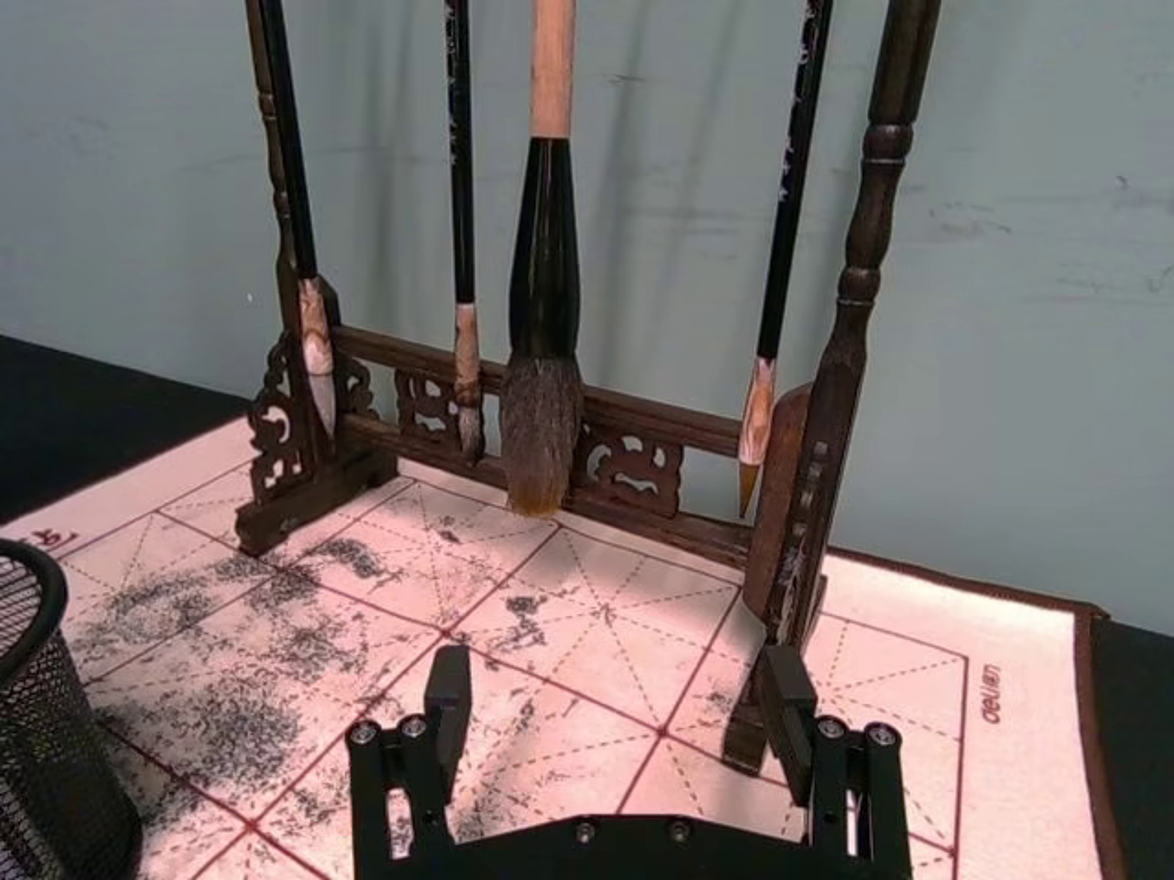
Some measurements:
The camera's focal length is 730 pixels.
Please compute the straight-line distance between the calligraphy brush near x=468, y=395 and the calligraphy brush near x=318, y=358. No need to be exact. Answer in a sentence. The real-world distance between the calligraphy brush near x=468, y=395 and the calligraphy brush near x=318, y=358 is approximately 83 mm.
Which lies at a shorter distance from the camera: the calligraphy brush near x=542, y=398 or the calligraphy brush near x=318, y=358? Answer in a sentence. In this photo, of the calligraphy brush near x=542, y=398 and the calligraphy brush near x=318, y=358, the one closer to the camera is the calligraphy brush near x=542, y=398.
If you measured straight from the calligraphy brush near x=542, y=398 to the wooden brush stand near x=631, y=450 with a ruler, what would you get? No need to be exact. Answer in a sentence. Measured point to point, the calligraphy brush near x=542, y=398 and the wooden brush stand near x=631, y=450 are 46 mm apart.
